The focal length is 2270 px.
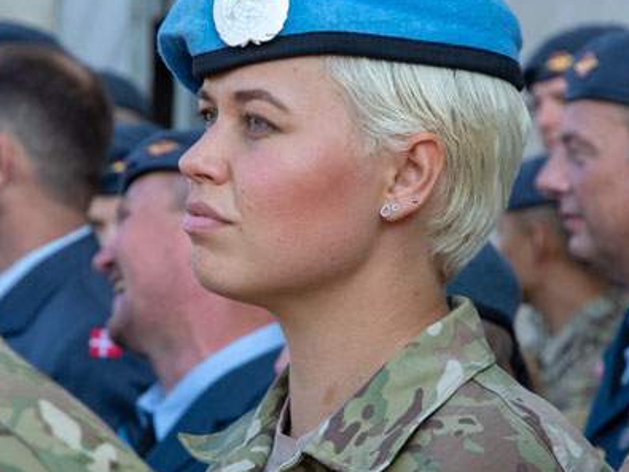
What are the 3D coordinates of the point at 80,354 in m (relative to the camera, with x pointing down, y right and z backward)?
(0.32, -0.62, -6.05)

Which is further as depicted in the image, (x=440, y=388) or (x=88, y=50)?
(x=88, y=50)

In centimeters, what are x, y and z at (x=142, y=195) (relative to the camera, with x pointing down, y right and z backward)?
(-9, -40, -529)

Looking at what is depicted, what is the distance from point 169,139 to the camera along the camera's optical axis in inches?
207

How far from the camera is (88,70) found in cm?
676

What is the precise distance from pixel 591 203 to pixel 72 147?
1.66 metres

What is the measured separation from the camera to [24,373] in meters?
2.08

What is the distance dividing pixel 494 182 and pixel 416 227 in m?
0.16

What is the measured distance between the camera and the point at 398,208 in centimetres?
335

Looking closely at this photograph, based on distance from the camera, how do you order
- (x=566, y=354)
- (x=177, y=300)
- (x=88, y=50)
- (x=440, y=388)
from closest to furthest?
(x=440, y=388)
(x=177, y=300)
(x=566, y=354)
(x=88, y=50)

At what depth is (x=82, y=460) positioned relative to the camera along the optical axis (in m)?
1.96

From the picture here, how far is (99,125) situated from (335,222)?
3393 millimetres

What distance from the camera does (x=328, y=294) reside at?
335 cm

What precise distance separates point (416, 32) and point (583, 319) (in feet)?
10.4

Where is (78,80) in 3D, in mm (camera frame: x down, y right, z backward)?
(-455, -691, -6663)

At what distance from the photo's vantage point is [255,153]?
10.9 feet

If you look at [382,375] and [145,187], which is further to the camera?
[145,187]

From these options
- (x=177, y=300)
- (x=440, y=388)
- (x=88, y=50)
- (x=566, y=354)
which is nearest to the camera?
(x=440, y=388)

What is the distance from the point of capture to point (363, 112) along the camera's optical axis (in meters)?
3.32

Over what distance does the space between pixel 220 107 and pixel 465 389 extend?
56 centimetres

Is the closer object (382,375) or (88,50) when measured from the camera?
(382,375)

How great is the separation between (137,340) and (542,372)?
1566 millimetres

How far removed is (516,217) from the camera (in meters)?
6.62
